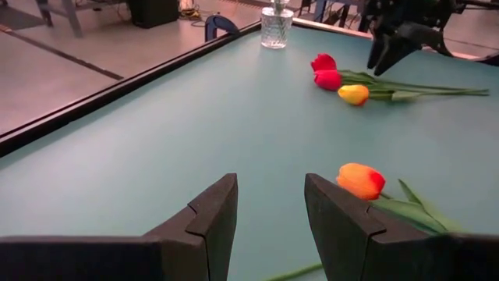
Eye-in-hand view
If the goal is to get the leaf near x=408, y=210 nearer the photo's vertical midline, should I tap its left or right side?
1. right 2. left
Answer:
1
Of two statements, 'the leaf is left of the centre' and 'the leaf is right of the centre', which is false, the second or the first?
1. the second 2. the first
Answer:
2
